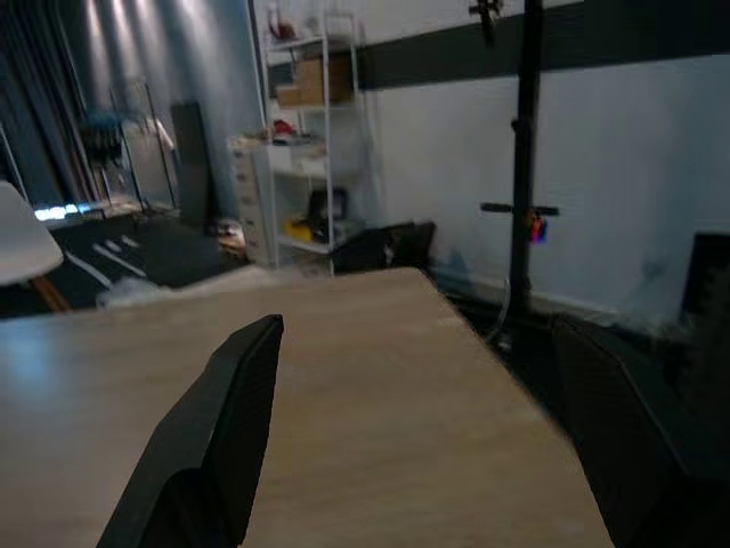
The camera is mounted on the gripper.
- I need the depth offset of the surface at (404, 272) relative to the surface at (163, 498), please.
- 25.1 inches.
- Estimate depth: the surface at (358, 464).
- 13.6 inches.
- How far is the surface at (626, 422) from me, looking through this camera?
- 3.0 inches.
